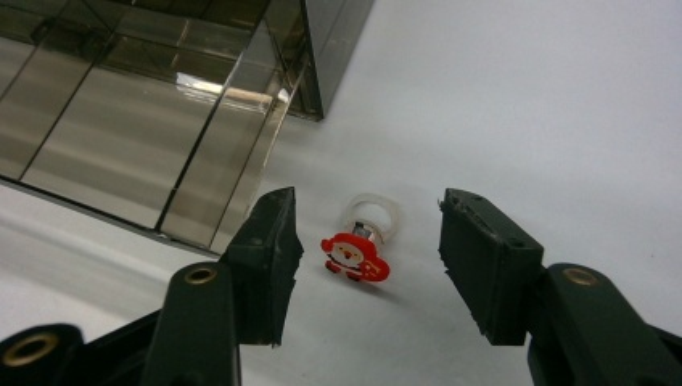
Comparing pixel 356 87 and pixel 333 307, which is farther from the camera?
pixel 356 87

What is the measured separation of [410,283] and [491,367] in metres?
0.038

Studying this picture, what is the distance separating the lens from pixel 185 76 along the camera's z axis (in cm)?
17.2

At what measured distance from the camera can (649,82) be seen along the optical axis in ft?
0.518

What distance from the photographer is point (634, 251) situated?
0.427 feet

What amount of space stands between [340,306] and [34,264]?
124 mm

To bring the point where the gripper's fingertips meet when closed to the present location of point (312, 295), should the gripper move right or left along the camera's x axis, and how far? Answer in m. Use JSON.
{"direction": "left", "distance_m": 0.019}

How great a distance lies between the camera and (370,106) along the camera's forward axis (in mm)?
160

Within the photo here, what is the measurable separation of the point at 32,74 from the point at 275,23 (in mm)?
156

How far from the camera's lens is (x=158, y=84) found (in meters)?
0.171

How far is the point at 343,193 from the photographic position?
145mm

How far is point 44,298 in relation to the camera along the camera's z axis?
0.134 m

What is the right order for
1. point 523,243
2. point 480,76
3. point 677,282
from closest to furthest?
point 523,243, point 677,282, point 480,76

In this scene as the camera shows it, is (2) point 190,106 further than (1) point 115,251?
Yes

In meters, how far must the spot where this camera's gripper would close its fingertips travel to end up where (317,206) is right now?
0.036

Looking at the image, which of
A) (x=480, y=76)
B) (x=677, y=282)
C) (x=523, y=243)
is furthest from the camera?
(x=480, y=76)

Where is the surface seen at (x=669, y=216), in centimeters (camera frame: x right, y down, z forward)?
(12.8, 0.9, 13.4)

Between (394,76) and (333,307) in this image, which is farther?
(394,76)

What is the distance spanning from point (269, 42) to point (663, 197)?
16.0 centimetres

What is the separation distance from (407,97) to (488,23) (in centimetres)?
6.2

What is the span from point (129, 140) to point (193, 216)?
98 mm

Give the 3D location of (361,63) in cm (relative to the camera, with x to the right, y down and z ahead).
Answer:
(1.0, -6.3, 17.0)

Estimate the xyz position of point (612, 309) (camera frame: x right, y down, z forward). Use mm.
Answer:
(44, 19, 56)

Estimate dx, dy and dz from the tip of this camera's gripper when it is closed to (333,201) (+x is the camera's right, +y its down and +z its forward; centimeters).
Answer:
(-1.2, -0.3, 3.2)

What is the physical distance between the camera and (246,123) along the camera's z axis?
0.105 meters

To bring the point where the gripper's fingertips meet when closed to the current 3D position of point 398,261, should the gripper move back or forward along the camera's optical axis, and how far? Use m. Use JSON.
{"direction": "forward", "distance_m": 0.021}

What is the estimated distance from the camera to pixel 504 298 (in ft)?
0.230
